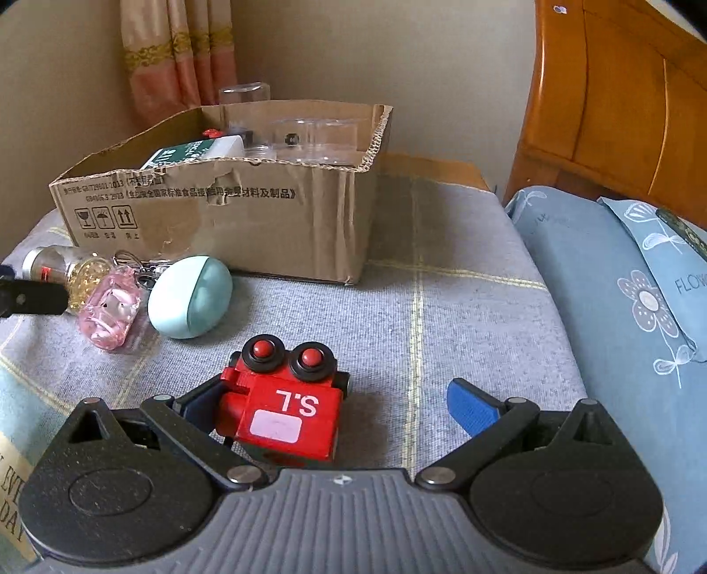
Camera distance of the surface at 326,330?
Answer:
About 178 mm
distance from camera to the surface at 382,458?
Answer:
About 127 mm
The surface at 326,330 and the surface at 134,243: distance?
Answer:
About 152 mm
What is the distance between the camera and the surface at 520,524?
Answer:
About 38 mm
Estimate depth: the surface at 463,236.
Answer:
About 251 mm
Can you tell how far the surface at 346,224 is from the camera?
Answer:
About 167 mm
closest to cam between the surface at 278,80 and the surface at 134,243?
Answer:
The surface at 134,243
